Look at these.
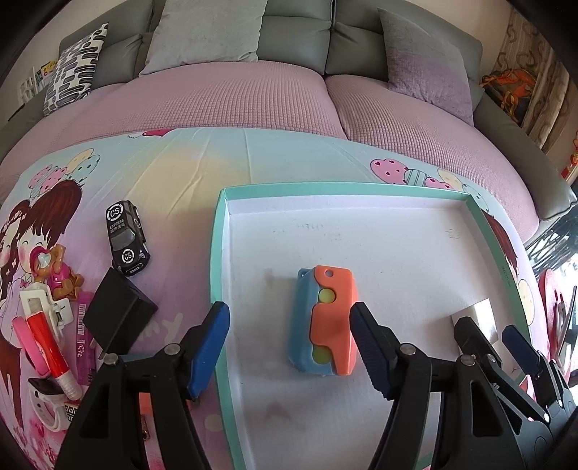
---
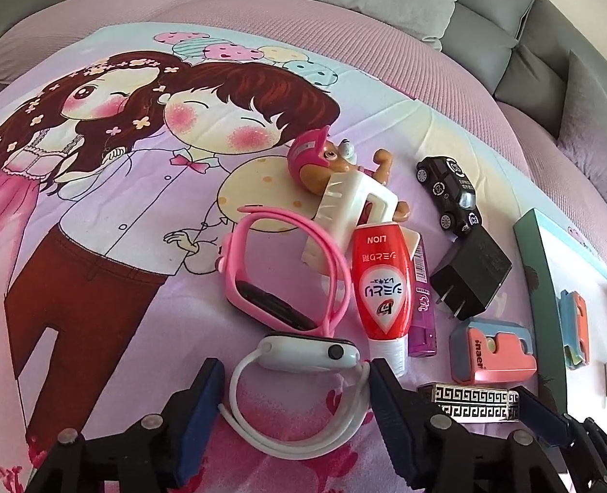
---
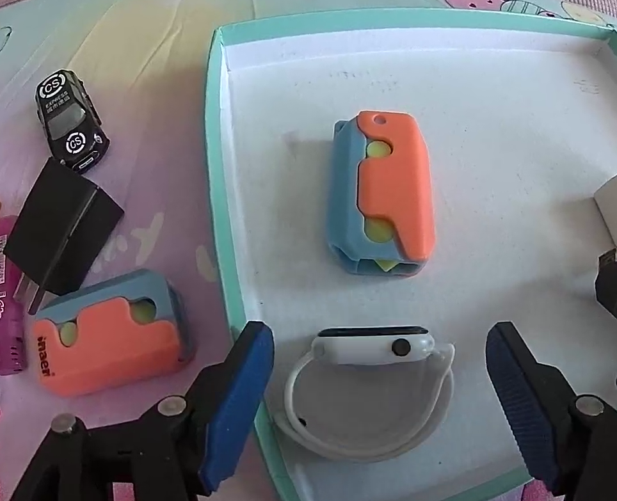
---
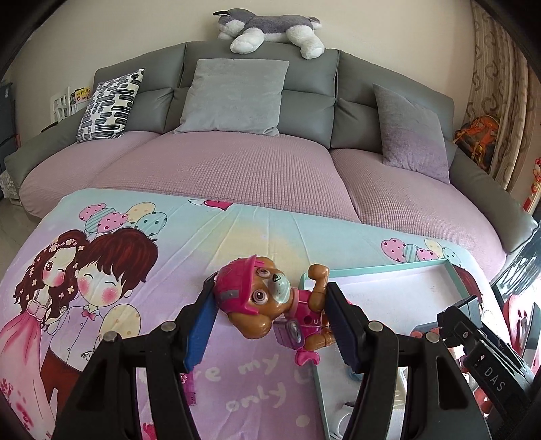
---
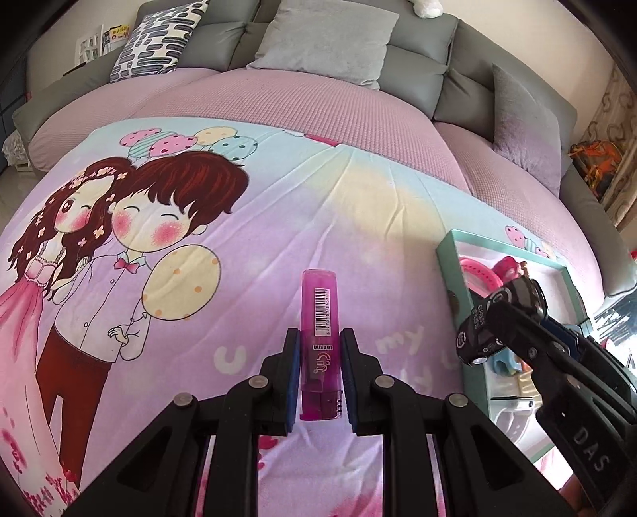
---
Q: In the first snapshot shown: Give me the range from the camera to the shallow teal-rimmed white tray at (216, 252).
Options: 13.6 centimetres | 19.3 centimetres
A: 13.6 centimetres
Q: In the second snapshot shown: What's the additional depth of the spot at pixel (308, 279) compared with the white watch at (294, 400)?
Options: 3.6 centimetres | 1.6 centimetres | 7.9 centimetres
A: 3.6 centimetres
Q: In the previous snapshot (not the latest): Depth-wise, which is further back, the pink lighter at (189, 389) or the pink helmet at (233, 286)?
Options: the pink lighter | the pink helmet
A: the pink lighter
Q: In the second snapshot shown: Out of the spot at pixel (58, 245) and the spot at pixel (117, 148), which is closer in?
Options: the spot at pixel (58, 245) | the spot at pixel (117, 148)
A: the spot at pixel (58, 245)
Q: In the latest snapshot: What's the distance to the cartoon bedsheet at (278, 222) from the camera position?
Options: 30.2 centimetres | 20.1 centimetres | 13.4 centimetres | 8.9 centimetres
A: 20.1 centimetres
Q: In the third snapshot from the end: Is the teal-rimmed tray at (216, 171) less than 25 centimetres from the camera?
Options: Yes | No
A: Yes
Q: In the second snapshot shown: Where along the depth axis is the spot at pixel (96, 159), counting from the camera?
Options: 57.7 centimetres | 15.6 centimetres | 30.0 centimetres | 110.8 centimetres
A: 15.6 centimetres
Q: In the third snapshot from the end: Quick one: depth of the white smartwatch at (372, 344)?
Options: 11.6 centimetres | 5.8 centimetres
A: 11.6 centimetres
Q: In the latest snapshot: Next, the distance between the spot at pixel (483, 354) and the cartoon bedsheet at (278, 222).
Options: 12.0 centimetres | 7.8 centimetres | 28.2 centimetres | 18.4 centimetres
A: 18.4 centimetres
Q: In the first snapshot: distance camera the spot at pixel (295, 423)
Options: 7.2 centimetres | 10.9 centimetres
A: 10.9 centimetres
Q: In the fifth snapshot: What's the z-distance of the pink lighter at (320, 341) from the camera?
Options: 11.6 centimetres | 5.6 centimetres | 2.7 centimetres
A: 11.6 centimetres
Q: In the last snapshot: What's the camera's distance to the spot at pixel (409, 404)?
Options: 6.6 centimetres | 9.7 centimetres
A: 6.6 centimetres
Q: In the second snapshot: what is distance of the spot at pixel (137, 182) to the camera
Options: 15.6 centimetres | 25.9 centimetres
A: 15.6 centimetres
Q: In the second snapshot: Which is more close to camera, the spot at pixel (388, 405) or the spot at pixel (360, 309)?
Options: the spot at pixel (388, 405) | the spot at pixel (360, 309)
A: the spot at pixel (388, 405)
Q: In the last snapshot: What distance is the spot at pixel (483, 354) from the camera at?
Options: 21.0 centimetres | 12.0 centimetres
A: 12.0 centimetres
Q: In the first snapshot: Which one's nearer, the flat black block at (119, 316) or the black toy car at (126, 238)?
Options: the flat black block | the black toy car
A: the flat black block
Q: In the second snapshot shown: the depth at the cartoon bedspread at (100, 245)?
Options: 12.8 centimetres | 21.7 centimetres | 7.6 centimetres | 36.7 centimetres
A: 12.8 centimetres
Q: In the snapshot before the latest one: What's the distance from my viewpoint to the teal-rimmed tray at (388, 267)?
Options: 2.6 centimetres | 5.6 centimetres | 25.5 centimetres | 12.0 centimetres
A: 25.5 centimetres
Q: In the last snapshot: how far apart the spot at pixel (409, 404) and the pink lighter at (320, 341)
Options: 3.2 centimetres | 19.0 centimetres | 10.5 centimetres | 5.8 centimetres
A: 5.8 centimetres
